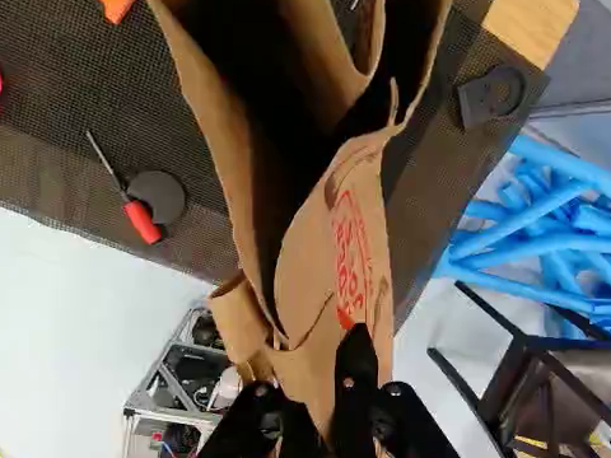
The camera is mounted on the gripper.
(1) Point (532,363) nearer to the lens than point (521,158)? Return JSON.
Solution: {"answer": true}
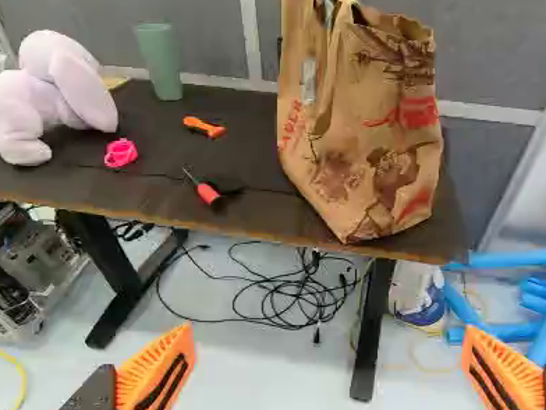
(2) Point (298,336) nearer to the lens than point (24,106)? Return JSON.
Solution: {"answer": false}
